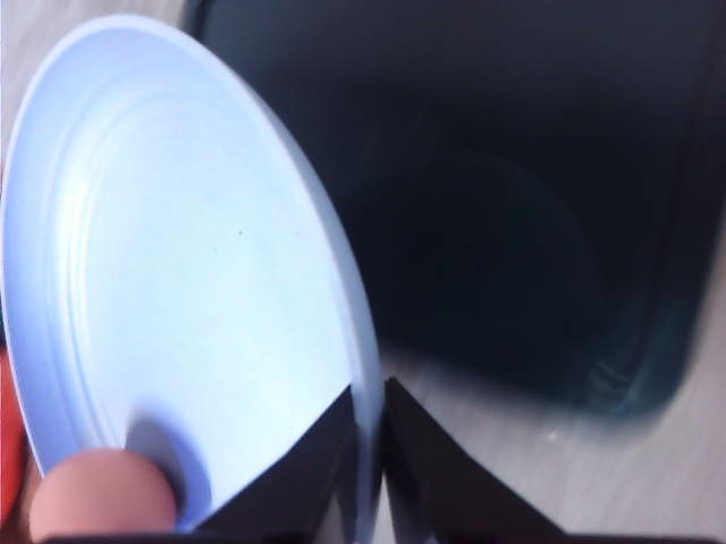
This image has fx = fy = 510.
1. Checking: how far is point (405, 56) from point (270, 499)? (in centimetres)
Roughly 17.6 centimetres
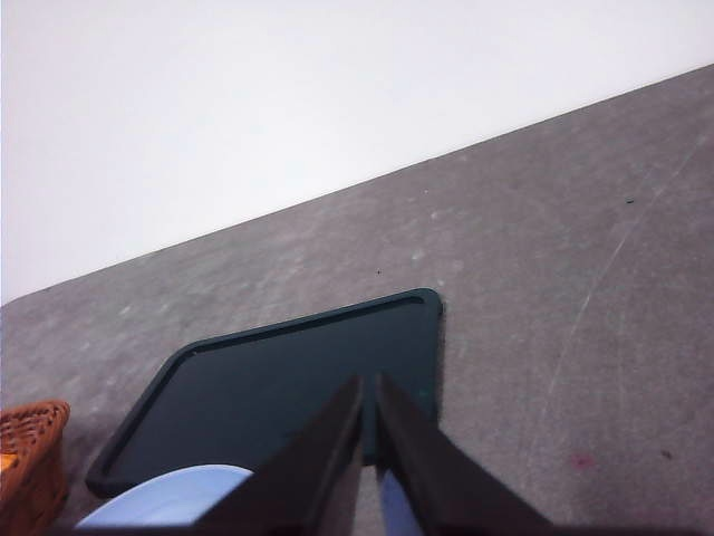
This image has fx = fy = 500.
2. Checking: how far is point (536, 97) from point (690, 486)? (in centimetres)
Roughly 55.9 centimetres
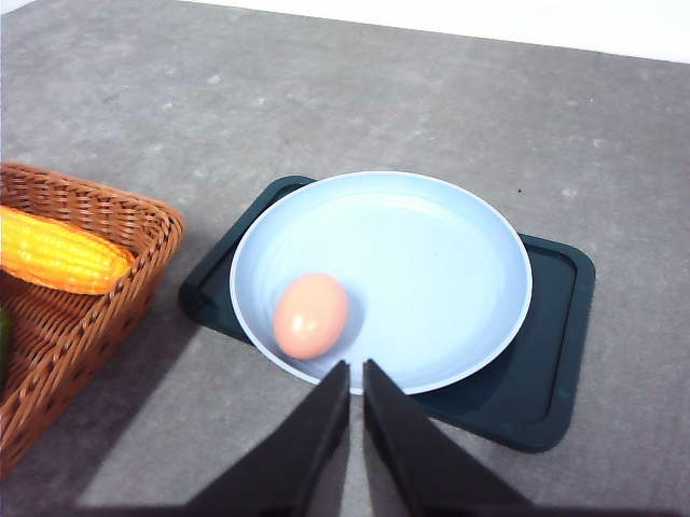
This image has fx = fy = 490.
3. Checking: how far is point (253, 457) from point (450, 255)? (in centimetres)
Roughly 29.7 centimetres
